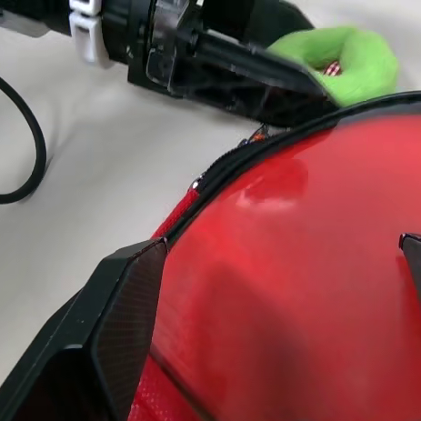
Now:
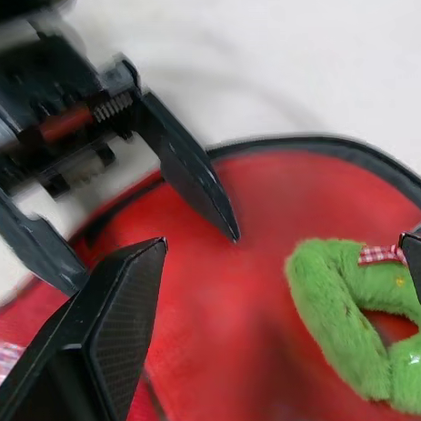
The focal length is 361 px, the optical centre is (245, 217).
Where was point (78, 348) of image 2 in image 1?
on the gripper
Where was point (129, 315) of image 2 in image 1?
on the gripper
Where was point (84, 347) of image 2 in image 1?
on the gripper
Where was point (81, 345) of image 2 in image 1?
on the gripper
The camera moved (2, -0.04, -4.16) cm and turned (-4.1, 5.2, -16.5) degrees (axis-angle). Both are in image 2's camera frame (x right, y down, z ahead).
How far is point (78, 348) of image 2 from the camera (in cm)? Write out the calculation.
In image 1: it moves with the camera, so can't triangulate
Depth ~ 5.7 cm
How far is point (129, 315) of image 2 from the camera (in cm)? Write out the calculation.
In image 1: it moves with the camera, so can't triangulate
Depth ~ 7.4 cm
